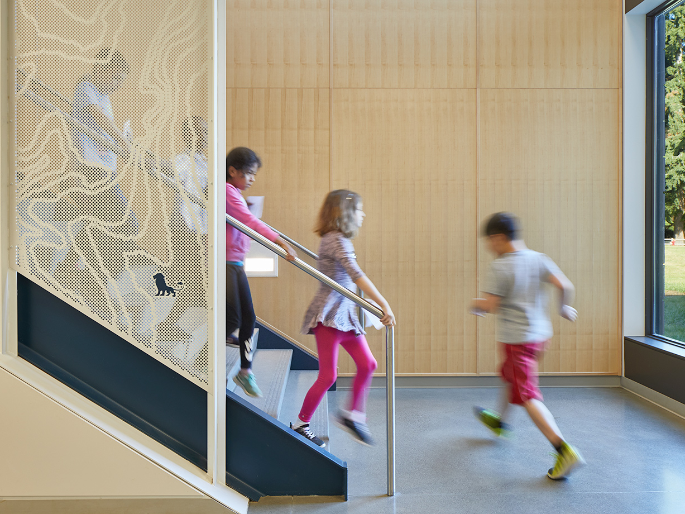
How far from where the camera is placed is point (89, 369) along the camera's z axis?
7.44 ft

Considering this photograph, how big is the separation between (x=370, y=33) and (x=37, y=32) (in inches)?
104

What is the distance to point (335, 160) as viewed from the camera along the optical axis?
421 cm

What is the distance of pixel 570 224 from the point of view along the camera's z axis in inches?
167

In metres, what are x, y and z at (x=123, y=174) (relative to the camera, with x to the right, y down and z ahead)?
(-0.87, -0.33, 2.17)

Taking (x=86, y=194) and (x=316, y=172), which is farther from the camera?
(x=316, y=172)

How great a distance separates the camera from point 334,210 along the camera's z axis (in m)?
2.53

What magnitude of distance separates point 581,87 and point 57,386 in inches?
162

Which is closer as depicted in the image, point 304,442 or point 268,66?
point 304,442

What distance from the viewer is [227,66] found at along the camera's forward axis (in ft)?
14.0

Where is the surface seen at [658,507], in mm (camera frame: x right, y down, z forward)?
(1365, 1079, 2266)

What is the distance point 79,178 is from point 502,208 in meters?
3.09

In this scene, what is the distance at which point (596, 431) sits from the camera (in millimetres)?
3225

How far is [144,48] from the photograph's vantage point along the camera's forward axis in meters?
2.15

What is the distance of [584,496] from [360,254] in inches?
93.6

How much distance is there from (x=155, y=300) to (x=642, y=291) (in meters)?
3.75

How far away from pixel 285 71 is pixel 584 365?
334 cm

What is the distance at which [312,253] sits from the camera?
11.9 feet

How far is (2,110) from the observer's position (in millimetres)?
2152

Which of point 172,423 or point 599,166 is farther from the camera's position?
point 599,166

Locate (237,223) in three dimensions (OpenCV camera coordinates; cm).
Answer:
(-48, -15, 246)
